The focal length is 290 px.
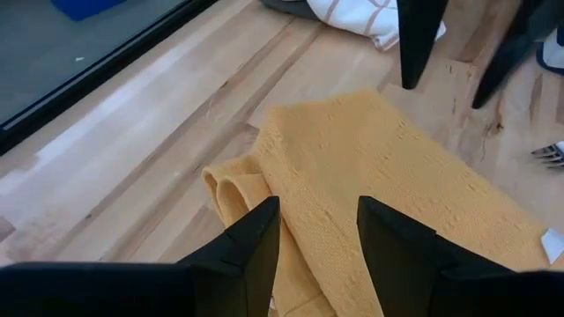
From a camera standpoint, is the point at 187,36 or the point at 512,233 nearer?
the point at 512,233

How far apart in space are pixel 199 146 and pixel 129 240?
0.112m

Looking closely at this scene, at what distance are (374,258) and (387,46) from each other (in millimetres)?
365

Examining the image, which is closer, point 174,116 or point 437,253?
point 437,253

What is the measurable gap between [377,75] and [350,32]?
9.9cm

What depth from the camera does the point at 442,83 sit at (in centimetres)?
34.5

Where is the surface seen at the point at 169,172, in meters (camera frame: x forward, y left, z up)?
(0.286, 0.115, -0.011)

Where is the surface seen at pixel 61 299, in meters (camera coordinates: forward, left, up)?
(0.036, 0.029, -0.018)

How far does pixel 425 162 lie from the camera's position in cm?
23.3

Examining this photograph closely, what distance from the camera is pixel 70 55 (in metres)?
1.742

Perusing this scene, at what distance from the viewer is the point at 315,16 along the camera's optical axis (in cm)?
42.7

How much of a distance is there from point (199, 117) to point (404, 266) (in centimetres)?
29.8

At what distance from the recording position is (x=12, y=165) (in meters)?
0.298

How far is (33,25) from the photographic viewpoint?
1941 millimetres

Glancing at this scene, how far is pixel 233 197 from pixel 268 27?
12.12 inches

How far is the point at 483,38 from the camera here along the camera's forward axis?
0.391 m

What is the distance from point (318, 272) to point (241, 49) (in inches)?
12.62

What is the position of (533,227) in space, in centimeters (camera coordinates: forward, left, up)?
(19.9, -17.6, -4.7)

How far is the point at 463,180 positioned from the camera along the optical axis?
0.731 ft

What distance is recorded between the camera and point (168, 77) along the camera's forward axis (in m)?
0.369

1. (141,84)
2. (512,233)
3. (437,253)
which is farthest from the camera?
(141,84)

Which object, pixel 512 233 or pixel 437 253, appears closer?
pixel 437 253

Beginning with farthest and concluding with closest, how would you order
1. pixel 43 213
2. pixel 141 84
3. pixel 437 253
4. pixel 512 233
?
pixel 141 84
pixel 43 213
pixel 512 233
pixel 437 253
